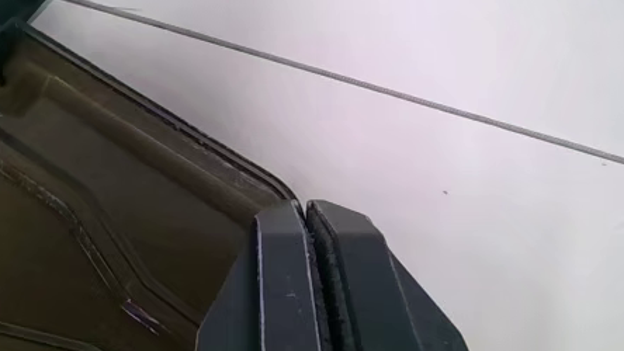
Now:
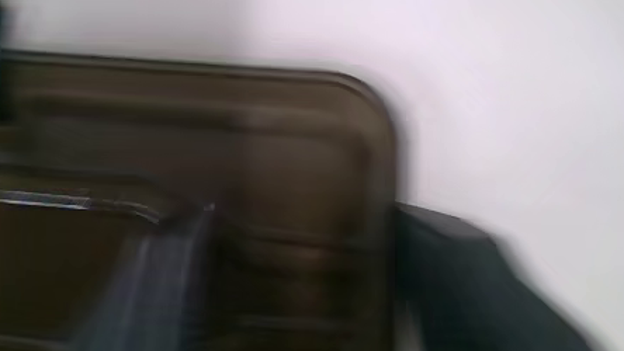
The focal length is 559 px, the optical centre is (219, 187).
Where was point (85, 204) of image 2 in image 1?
moved
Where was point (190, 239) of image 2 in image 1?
on the gripper
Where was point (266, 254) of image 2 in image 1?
moved
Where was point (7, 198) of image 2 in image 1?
moved
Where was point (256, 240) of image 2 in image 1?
moved
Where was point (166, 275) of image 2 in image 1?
moved
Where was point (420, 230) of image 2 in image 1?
on the gripper
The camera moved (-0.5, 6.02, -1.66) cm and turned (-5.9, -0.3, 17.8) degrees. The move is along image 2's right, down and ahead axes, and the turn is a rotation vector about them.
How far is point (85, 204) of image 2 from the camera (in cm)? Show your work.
Match in image 1: it moved, so can't triangulate
Estimated depth ≈ 9.5 cm
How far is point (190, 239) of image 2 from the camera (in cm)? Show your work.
Match in image 1: it moves with the camera, so can't triangulate
Estimated depth ≈ 7.2 cm
